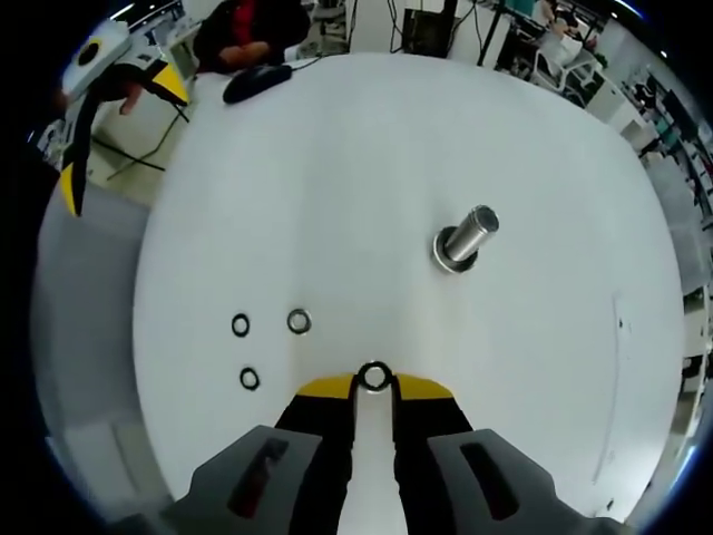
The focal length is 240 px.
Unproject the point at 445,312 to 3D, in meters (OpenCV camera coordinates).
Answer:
(0.060, 0.030, 0.169)

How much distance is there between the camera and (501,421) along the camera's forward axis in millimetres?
144

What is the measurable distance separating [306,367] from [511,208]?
0.23 meters

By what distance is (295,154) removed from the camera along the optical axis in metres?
0.21

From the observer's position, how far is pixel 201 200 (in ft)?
0.64

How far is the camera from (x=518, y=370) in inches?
6.13

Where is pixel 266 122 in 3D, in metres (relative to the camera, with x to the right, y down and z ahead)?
(-0.118, -0.181, 0.224)

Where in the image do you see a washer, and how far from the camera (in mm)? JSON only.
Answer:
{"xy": [374, 376], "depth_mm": 126}

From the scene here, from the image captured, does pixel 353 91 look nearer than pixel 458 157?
No

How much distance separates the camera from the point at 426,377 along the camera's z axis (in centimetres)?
15.7

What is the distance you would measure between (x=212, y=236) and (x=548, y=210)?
34.6 centimetres

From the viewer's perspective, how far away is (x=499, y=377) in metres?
0.15

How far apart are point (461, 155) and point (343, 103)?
151 mm

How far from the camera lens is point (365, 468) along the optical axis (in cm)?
13.7

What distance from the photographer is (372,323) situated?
0.549 feet

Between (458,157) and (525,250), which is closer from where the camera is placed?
(525,250)

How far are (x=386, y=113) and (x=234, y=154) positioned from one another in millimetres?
177
